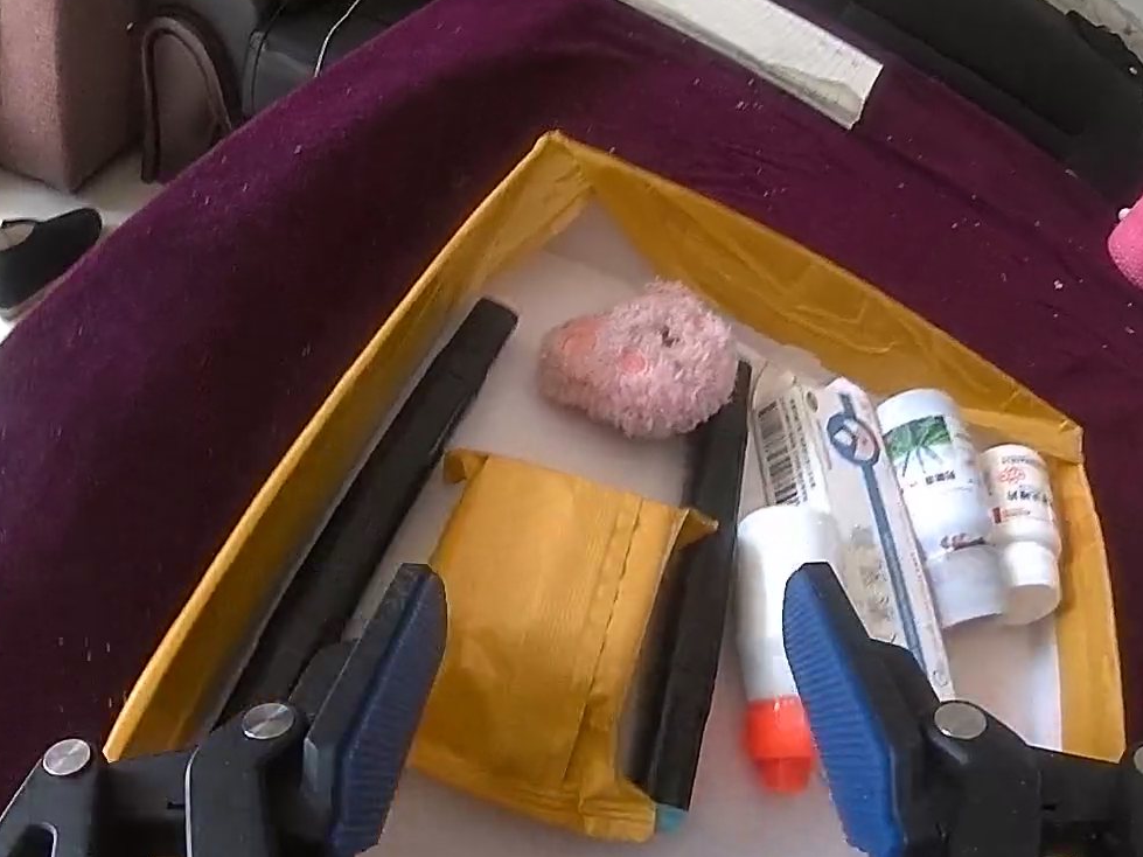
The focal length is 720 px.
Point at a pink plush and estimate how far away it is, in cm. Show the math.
Pixel: (647, 366)
Opposite edges: (563, 404), (730, 330)
Size in the image = sqrt((730 - 563)^2 + (404 - 330)^2) = 183 px
True size ≈ 5.1 cm
Distance from the camera = focal length * true size / size in the image = 720 * 5.1 / 183 = 20.1 cm
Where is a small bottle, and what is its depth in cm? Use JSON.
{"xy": [1016, 472], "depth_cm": 21.1}
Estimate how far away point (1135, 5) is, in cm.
117.8
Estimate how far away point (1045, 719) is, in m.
0.183
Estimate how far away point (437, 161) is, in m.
0.239
